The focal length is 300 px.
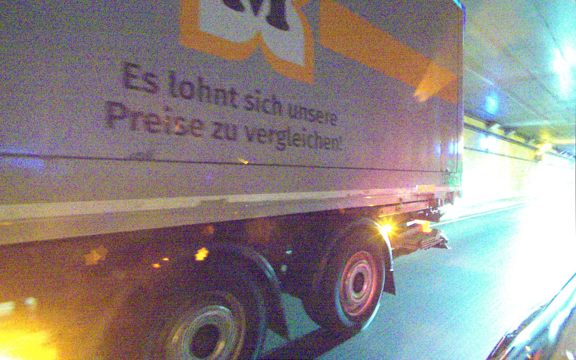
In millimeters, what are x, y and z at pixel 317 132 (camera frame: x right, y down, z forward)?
(248, -316, 2234)

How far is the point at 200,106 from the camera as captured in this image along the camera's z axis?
1606 mm

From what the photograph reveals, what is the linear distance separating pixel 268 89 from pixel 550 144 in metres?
35.7

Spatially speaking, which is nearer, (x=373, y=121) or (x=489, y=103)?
(x=373, y=121)

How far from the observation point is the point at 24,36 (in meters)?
1.20

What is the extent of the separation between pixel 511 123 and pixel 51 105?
2261 cm

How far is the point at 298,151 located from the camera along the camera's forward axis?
2.19 metres

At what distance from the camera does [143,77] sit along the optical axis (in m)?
1.43

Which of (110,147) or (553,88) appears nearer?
(110,147)

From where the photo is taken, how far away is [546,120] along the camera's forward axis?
674 inches

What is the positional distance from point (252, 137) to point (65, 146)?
3.36ft

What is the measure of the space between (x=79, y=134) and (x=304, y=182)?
143 cm

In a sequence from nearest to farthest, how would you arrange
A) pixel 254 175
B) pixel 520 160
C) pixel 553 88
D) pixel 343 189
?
pixel 254 175
pixel 343 189
pixel 553 88
pixel 520 160

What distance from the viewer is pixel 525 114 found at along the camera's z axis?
15383mm

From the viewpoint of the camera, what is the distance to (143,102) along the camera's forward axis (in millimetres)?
1435

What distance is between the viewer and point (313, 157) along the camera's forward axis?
92.5 inches

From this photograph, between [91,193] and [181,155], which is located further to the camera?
[181,155]

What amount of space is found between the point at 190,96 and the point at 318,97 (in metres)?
1.04

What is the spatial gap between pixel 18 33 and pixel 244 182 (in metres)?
1.17

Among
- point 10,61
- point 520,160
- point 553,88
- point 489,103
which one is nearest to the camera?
point 10,61

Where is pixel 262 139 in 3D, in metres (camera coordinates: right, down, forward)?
(-0.14, -0.24, 1.97)

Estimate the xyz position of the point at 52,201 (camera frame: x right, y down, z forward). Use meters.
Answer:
(-1.02, 0.11, 1.32)

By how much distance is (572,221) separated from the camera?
10.3 m
